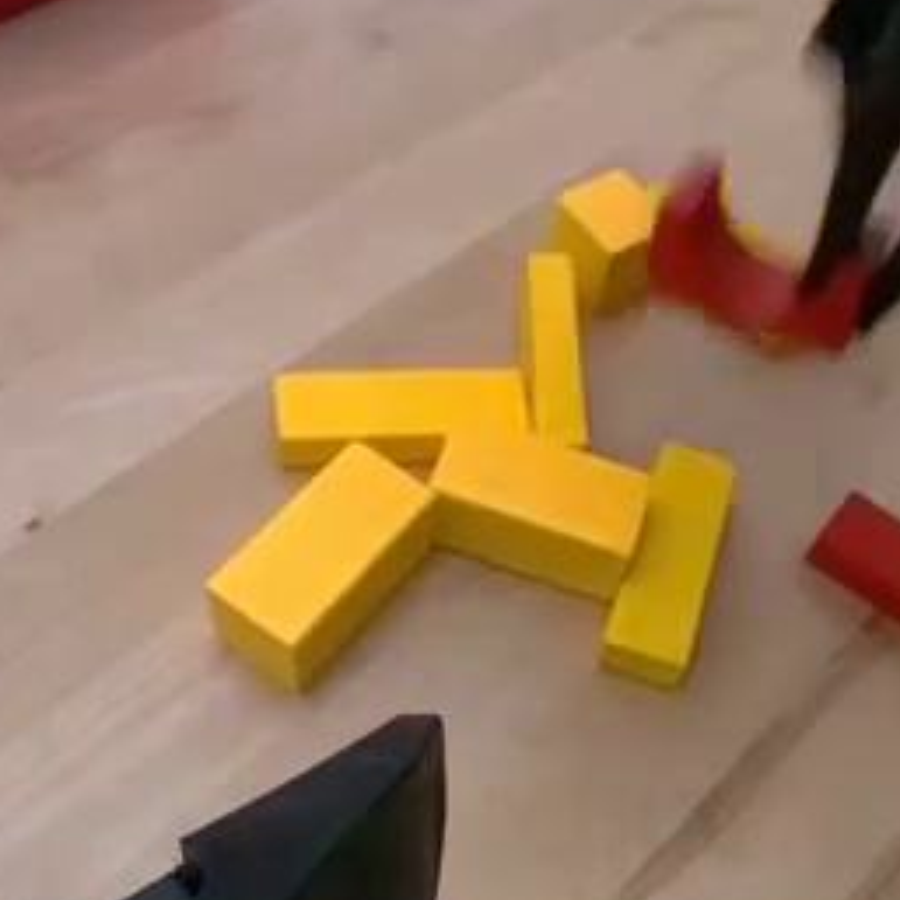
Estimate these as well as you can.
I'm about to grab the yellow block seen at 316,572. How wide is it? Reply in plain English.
Probably around 1.4 in.

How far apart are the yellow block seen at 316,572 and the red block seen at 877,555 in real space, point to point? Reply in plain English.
About 6.7 in, straight-line.

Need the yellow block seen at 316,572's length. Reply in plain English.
I'd put the yellow block seen at 316,572 at 2.5 in.

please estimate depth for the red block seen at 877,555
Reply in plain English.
Close to 13.9 in.

